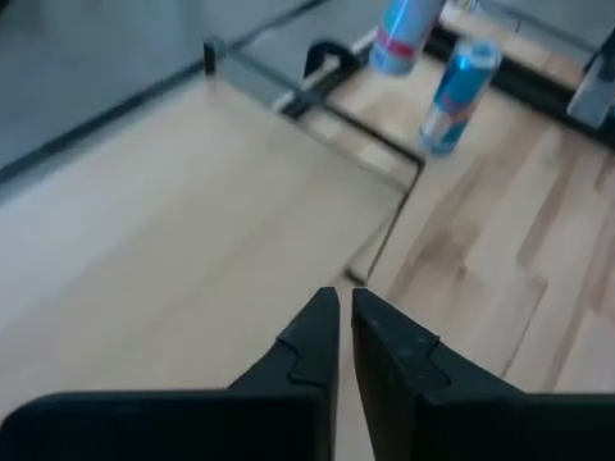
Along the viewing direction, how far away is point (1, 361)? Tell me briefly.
From the viewpoint of this photo, point (1, 361) is 215 mm away.
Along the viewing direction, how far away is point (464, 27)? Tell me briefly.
From the viewpoint of this photo, point (464, 27) is 723 mm away.
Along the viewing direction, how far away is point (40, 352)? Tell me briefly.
From the viewpoint of this photo, point (40, 352) is 219 mm away.
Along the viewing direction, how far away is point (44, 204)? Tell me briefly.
From the viewpoint of this photo, point (44, 204) is 269 mm away.
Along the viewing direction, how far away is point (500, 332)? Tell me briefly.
From the viewpoint of this photo, point (500, 332) is 414 mm away.
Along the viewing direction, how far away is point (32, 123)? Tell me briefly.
From the viewpoint of this photo, point (32, 123) is 1642 mm away.
